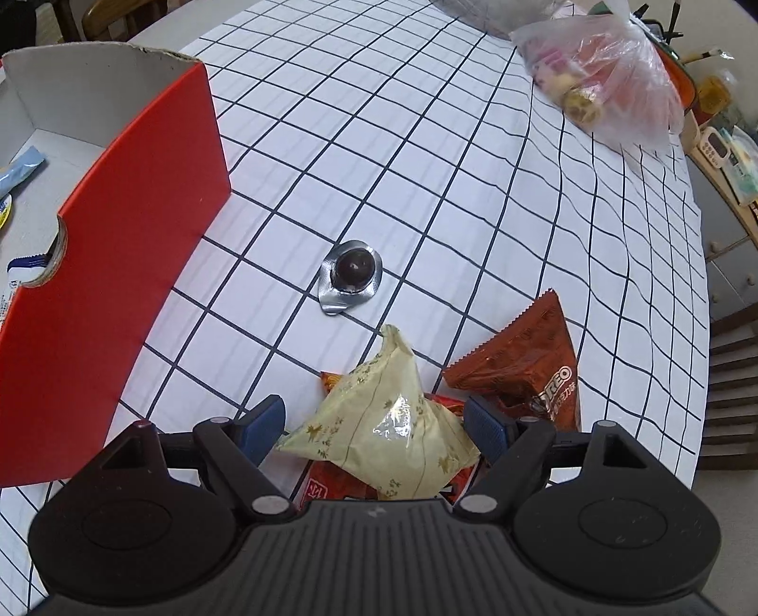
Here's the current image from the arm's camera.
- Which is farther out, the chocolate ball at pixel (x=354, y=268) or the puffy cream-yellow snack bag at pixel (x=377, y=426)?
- The chocolate ball.
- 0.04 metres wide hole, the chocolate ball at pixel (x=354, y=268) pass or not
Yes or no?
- Yes.
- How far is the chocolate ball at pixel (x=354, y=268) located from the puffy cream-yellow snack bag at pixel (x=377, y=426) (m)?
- 0.109 metres.
